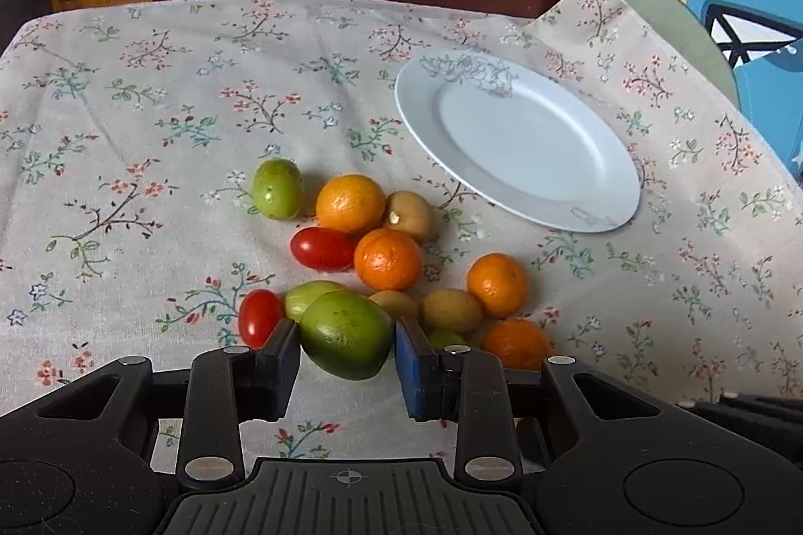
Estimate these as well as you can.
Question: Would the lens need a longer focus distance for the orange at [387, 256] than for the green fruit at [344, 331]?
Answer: Yes.

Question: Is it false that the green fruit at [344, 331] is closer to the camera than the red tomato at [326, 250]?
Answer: No.

